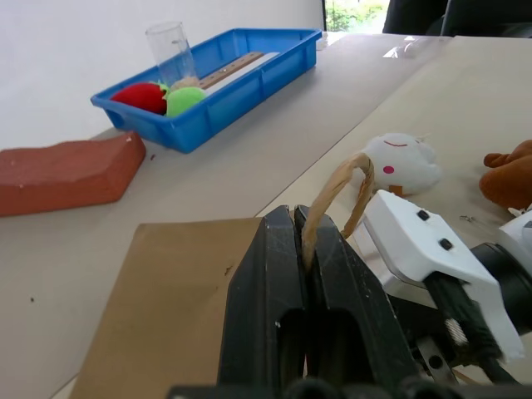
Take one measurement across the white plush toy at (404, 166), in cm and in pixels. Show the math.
Real size ≈ 6.3 cm
Edge pixels: (390, 133), (415, 193)
Size in pixels = sqrt((415 - 390)^2 + (193 - 133)^2) = 65 px
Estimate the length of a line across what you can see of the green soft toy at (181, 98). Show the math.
Real size ≈ 5.6 cm
Edge pixels: (167, 108), (199, 88)
Size in pixels = sqrt((199 - 167)^2 + (108 - 88)^2) = 38 px
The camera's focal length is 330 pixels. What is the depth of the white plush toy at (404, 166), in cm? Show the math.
Distance = focal length * real size / size in pixels = 330 * 6.3 / 65 = 32.0 cm
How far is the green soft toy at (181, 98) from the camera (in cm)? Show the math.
Distance = focal length * real size / size in pixels = 330 * 5.6 / 38 = 48.6 cm
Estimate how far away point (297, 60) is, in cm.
57.1
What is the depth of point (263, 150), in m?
0.43
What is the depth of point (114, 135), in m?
0.54
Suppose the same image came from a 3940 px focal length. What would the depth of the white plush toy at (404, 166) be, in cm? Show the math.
Distance = focal length * real size / size in pixels = 3940 * 6.3 / 65 = 381.9 cm
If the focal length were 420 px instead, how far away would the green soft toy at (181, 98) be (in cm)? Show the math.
Distance = focal length * real size / size in pixels = 420 * 5.6 / 38 = 61.9 cm
